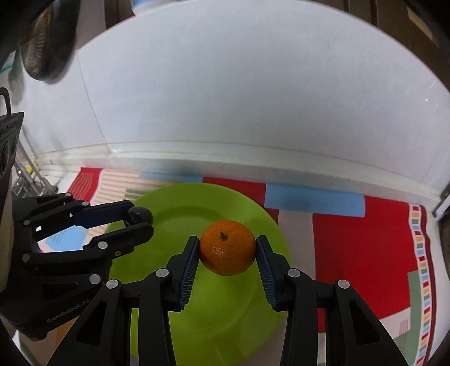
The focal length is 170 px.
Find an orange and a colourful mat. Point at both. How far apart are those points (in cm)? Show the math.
Orange: pixel (227, 247), depth ≈ 9.9 cm
Colourful mat: pixel (351, 234), depth ≈ 18.1 cm
Offset across the image ≈ 16.6 cm
Depth offset = 18.1 - 9.9 = 8.2 cm
Distance = √(offset across the image² + depth offset²) = √(16.6² + 8.2²) = 18.5 cm
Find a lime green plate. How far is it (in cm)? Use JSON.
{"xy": [180, 208], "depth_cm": 21.0}
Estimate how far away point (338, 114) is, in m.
0.15
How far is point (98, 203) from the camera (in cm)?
23.4
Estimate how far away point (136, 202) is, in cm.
20.8
